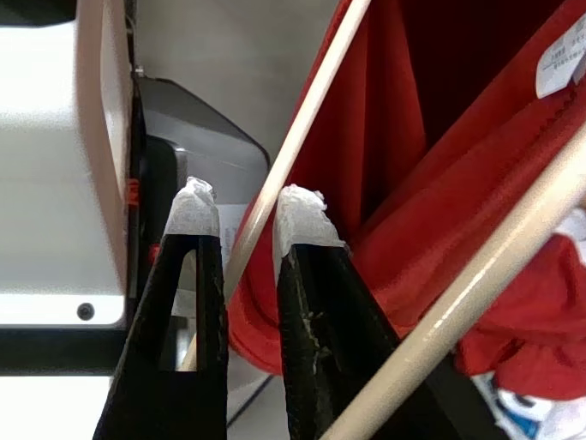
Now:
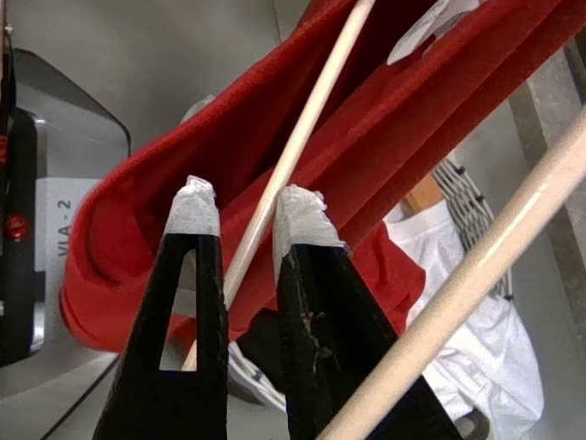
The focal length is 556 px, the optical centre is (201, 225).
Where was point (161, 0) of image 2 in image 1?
[302, 6]
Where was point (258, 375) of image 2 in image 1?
hidden
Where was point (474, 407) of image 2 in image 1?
out of view
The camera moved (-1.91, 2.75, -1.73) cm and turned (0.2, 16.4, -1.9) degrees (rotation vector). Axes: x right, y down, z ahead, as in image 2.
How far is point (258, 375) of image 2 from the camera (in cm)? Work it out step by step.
Same point in image 1: hidden, so can't triangulate
Depth by eye ≈ 48.3 cm
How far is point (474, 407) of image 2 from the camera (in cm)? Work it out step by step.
Same point in image 1: out of view, so can't triangulate
Depth by eye ≈ 48.3 cm
